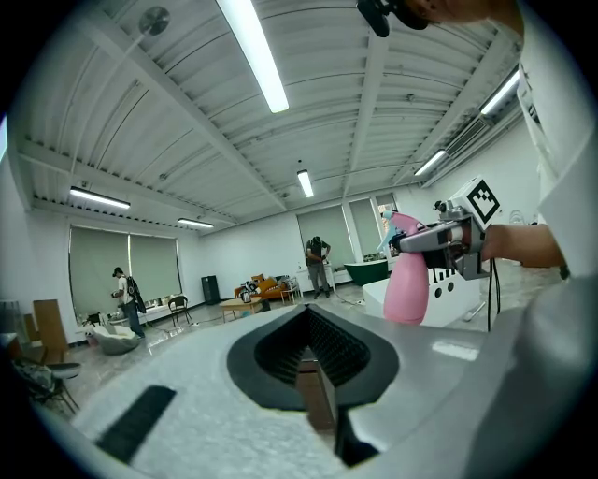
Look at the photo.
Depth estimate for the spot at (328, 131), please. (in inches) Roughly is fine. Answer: 75 inches
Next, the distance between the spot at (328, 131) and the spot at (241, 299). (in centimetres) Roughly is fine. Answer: 375 centimetres
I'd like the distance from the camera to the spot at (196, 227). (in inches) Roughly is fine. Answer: 186 inches
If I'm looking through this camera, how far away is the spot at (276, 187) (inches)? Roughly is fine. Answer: 132 inches
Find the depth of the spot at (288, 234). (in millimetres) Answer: 4753 millimetres
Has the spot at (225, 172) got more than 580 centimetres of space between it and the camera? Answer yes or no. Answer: No
